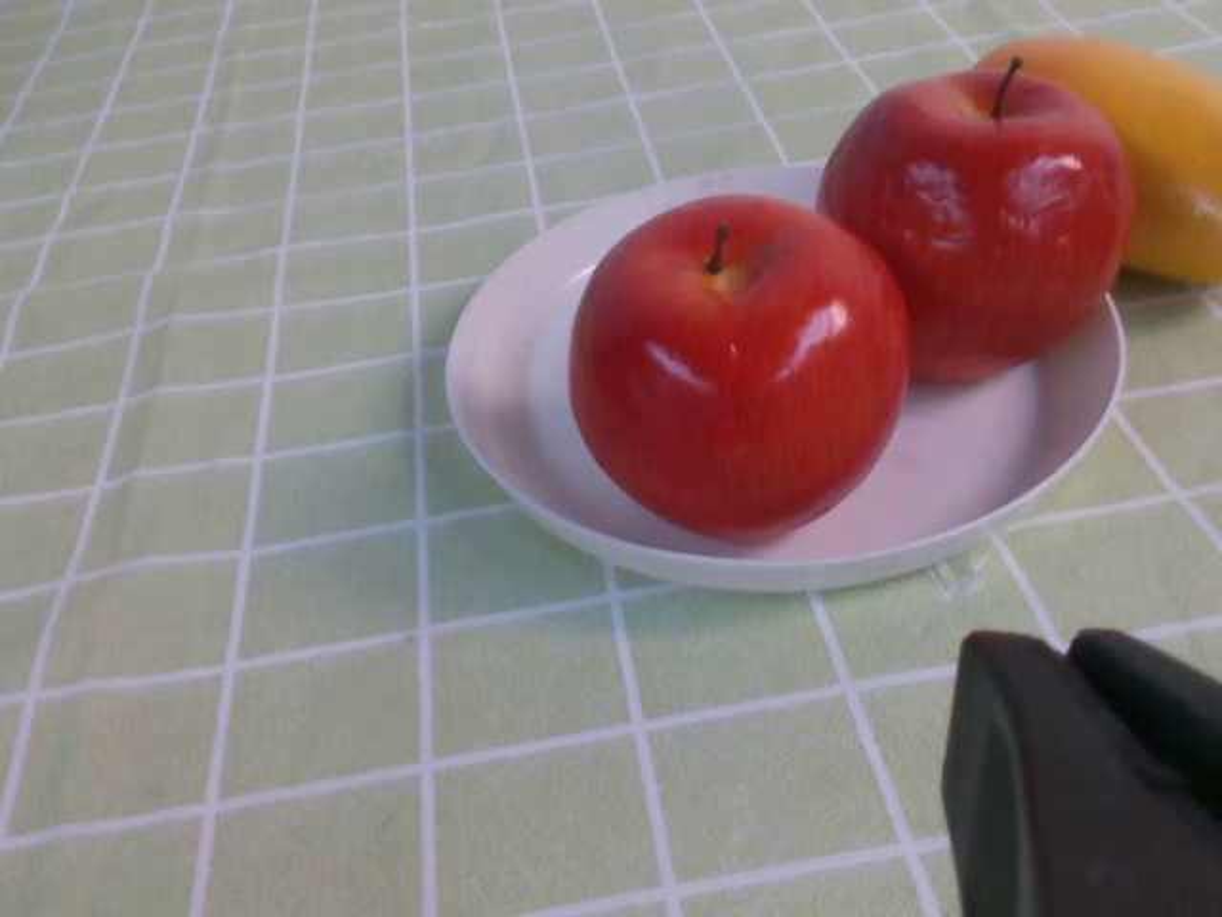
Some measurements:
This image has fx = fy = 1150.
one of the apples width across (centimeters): 7.8
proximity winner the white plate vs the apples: apples
